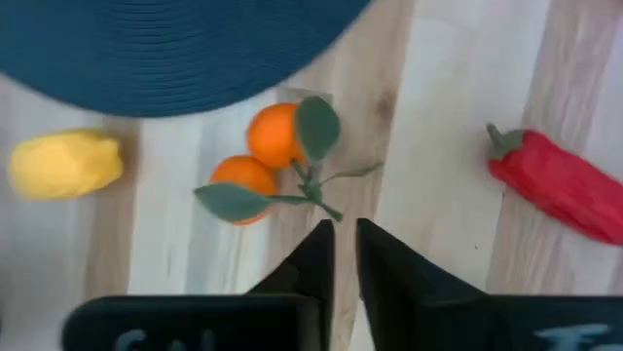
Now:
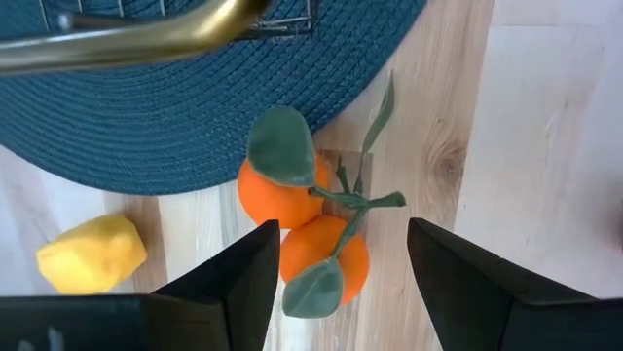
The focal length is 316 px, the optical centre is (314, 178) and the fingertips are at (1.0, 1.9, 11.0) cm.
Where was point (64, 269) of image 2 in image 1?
[47, 162]
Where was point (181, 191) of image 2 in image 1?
[167, 115]
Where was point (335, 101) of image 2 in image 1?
[309, 51]
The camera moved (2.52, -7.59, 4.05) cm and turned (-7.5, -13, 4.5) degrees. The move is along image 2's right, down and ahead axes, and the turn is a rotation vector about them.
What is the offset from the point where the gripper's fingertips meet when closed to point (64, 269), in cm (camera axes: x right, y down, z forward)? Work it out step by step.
Same point in image 1: (47, 162)
Lens distortion: small
With the camera's turn undone = (47, 162) rotated by (7.5, 13, -4.5) degrees = (148, 141)
Shift in y = 141 - 269 = -128 px
Pixels from centre = 141 - 178 = -37 px
Depth = (focal length × move down - pixels from centre × move ahead) / shift = (316 × (-7.59) - (-37) × 4.05) / (-128) = (-2398.44 - (-149.85)) / (-128) = -2248.59 / (-128) = 17.6 cm
Right of the camera ≈ -14.1 cm
Down from the camera ≈ 5.1 cm
From the fingertips = (right, down, depth) - fingertips = (-14.1, 5.1, 17.6) - (1.0, 1.9, 11.0) = (-15.1, 3.2, 6.6) cm
Is that point where the fingertips would close? no
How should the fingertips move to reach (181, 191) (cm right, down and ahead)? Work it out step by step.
Same point in image 1: (167, 115)
Lens distortion: small
With the camera's turn undone = (167, 115) rotated by (7.5, 13, -4.5) degrees = (238, 86)
Shift in y = 86 - 191 = -105 px
Pixels from centre = 86 - 178 = -92 px
Depth = (focal length × move down - pixels from centre × move ahead) / shift = (316 × (-7.59) - (-92) × 4.05) / (-105) = (-2398.44 - (-372.6)) / (-105) = -2025.84 / (-105) = 19.3 cm
Right of the camera = (x - centre x) × depth / focal length = (181 - 314) × 19.3 / 316 = -8.1 cm
Down from the camera = (y - centre y) × depth / focal length = (191 - 178) × 19.3 / 316 = 0.8 cm
From the fingertips = (right, down, depth) - fingertips = (-8.1, 0.8, 19.3) - (1.0, 1.9, 11.0) = (-9.1, -1.1, 8.3) cm
Is that point where the fingertips would close? no
